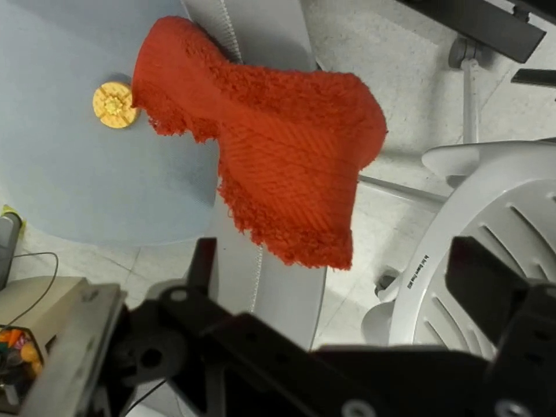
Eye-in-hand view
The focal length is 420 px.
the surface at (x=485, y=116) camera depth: 1041 mm
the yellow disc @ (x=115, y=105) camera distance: 659 mm
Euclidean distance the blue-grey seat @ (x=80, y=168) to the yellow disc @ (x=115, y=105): 140 mm
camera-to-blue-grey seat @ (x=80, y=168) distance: 720 mm
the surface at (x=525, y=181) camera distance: 482 mm
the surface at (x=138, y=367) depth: 112 mm
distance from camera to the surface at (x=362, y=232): 1190 mm
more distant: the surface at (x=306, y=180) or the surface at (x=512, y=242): the surface at (x=512, y=242)
